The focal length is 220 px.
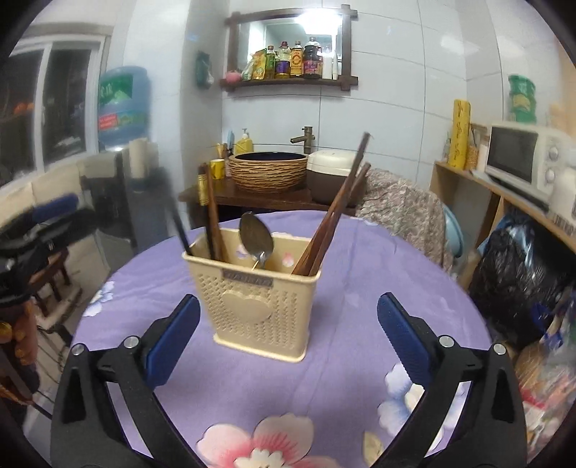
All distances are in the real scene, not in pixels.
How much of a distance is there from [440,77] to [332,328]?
1384 millimetres

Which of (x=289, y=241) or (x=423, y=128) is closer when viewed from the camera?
(x=289, y=241)

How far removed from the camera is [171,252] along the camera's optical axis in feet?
1.587

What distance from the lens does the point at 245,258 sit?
0.274 meters

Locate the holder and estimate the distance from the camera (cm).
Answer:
(257, 306), 21.8 cm

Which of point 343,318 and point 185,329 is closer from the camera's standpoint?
point 185,329

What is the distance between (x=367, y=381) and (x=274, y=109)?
1.266 m

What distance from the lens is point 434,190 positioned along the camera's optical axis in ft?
3.559

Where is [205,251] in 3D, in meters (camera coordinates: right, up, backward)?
(-0.098, -0.023, -0.247)

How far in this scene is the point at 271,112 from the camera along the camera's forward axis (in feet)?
3.692

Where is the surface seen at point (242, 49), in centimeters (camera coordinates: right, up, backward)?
(-27.7, 110.1, -97.8)

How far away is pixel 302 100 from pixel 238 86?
37.8cm

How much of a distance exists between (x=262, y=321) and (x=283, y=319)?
0.090 ft

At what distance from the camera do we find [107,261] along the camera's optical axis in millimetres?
968

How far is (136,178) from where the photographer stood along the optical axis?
2.510ft

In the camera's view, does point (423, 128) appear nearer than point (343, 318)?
No

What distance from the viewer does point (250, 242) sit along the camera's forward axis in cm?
22.8

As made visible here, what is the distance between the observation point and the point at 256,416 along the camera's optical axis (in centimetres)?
18.8

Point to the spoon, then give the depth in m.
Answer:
(256, 241), 0.228 m
